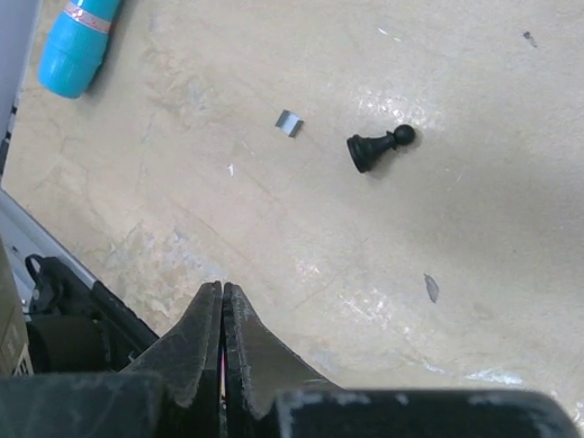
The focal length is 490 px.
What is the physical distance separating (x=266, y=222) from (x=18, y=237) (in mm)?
303

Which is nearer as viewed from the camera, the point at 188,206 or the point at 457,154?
the point at 457,154

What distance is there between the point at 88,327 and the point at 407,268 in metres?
0.250

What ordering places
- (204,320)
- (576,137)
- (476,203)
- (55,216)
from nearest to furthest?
1. (204,320)
2. (576,137)
3. (476,203)
4. (55,216)

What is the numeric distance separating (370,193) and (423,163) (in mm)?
32

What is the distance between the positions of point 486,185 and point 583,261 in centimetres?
5.2

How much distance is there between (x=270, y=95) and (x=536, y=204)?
16.1cm

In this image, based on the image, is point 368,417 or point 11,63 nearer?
point 368,417

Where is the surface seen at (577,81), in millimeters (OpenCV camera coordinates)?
(122, -59, 229)

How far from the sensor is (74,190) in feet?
1.379

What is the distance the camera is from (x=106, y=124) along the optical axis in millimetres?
396

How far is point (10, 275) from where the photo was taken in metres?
0.112

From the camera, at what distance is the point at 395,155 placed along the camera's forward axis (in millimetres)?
270

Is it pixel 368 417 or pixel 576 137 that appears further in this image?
pixel 576 137

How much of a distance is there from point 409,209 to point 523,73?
0.081 m

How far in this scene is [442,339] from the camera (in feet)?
0.845

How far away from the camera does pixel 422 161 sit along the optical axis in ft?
0.862

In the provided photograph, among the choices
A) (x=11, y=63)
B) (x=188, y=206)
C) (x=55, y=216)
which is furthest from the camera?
(x=11, y=63)

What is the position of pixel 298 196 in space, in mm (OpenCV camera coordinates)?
(3, -13, 301)

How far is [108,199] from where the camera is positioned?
0.395 meters

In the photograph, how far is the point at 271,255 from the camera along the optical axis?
31.1 centimetres

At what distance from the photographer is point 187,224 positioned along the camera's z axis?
34.8 centimetres

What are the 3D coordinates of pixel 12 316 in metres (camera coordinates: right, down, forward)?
(-0.071, 0.025, 0.115)
